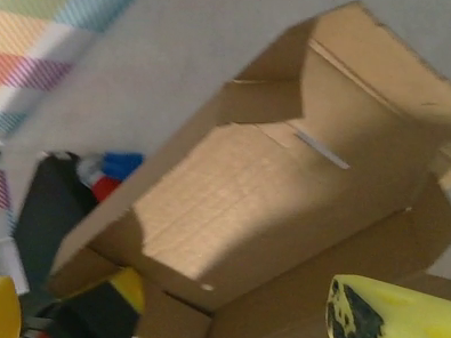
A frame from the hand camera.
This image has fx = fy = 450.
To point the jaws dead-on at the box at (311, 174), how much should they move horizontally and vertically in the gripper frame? 8.6 centimeters right; 7.0 centimeters down
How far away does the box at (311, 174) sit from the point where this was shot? Approx. 27.0 centimeters
